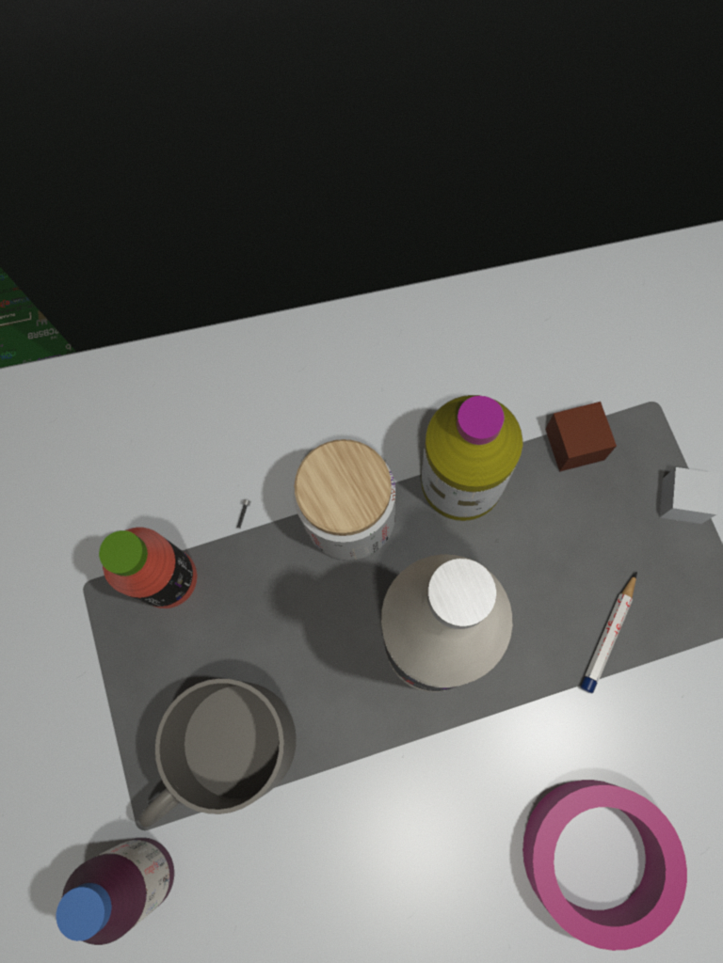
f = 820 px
1. How far is the mug seen at (221, 748) from me, looking through this camera?
approximately 63.9 centimeters
2. What's the distance from my viewpoint to the bottle seen at (469, 456)?
approximately 56.1 centimeters
3. Estimate the distance that separates the bottle seen at (469, 456) and the surface at (504, 437).
approximately 2.7 centimeters
4. What depth does the camera see the surface at (180, 773) at?
approximately 60.4 centimeters
5. Estimate how far from the lens the surface at (328, 537) is.
approximately 59.9 centimeters
